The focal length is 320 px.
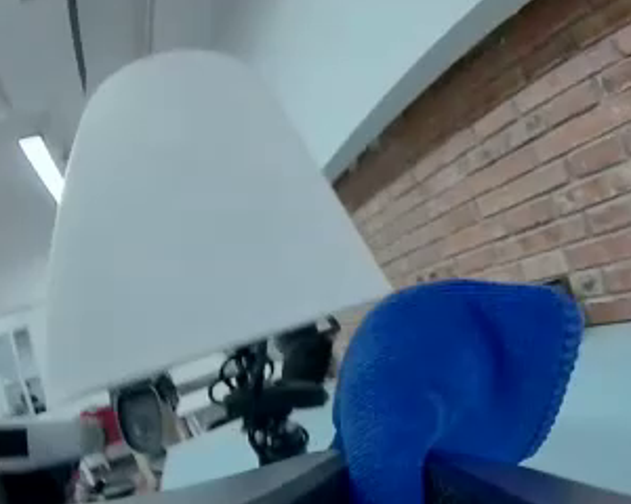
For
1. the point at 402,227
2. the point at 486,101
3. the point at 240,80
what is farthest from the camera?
the point at 402,227

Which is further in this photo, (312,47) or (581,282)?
(312,47)

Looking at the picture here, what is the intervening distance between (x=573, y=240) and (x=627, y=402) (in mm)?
400

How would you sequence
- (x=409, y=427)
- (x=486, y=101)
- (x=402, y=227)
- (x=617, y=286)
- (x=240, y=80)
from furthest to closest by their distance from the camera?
(x=402, y=227) > (x=486, y=101) > (x=617, y=286) > (x=240, y=80) > (x=409, y=427)

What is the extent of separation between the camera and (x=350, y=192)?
1259 millimetres

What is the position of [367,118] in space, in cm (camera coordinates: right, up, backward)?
(13.6, 38.3, -88.3)

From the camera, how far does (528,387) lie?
8.3 cm

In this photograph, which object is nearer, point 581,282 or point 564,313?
point 564,313

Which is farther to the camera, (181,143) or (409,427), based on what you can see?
(181,143)

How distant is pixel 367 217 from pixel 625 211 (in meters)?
0.853

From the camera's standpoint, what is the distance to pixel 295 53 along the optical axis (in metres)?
1.194

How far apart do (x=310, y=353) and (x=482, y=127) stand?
2.730 feet

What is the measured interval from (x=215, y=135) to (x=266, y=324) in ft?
0.330

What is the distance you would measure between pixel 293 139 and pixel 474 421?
0.169m

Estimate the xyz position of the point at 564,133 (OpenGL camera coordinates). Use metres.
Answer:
(0.485, 0.262, -0.511)

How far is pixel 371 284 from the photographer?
154 mm

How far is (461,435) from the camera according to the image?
83mm

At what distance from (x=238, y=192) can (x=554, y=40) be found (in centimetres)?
73.9

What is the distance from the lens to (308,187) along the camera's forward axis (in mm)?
168

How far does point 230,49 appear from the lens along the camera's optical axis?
195.4cm

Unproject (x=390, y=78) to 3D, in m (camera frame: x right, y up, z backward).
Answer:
(0.173, 0.449, -0.765)

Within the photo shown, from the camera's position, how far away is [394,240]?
1065mm

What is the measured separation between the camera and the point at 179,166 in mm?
148
